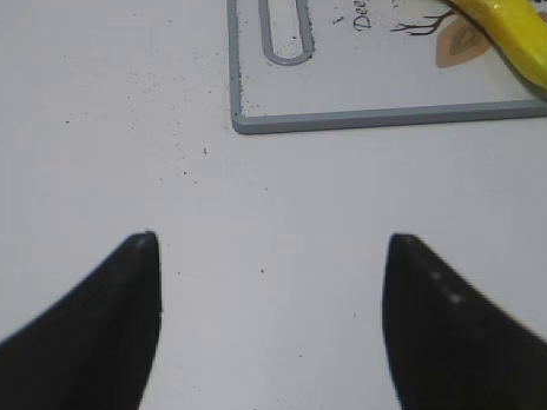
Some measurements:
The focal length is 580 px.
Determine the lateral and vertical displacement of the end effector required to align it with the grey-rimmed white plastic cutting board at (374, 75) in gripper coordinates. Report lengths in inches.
Move the gripper 3 inches right and 2 inches down.
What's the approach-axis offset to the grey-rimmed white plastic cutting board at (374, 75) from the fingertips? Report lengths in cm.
I'd say 33 centimeters.
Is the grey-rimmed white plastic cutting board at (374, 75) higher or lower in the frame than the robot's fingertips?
In the frame, the grey-rimmed white plastic cutting board at (374, 75) appears higher than the robot's fingertips.
